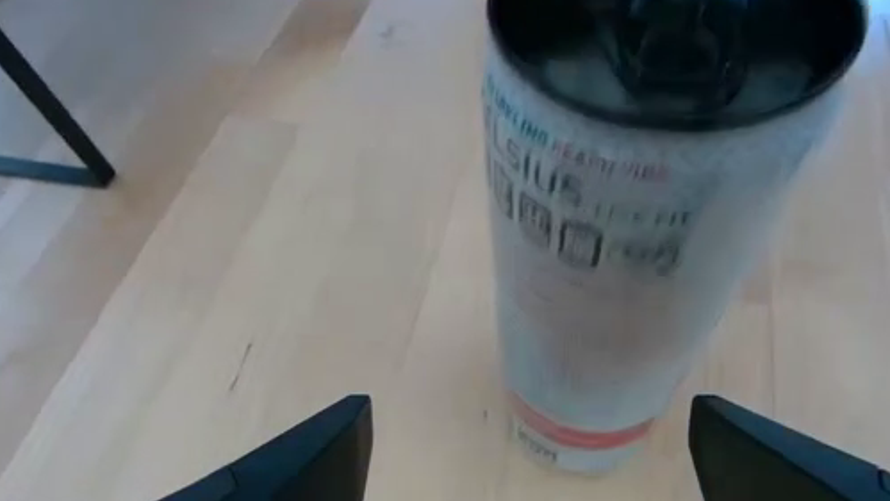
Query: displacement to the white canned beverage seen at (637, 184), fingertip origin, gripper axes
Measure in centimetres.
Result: Right by 1.5 cm, up by 4.4 cm, back by 0.6 cm
